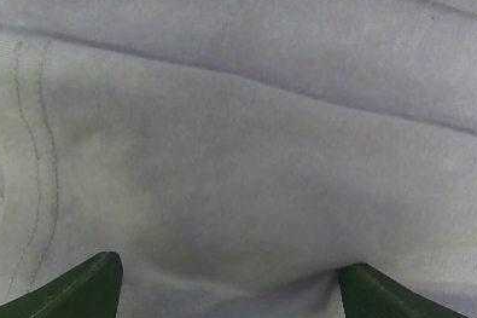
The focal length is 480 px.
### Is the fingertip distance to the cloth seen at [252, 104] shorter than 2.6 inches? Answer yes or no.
Yes

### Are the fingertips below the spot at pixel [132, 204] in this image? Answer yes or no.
Yes

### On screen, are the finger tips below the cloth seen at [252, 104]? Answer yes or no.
Yes

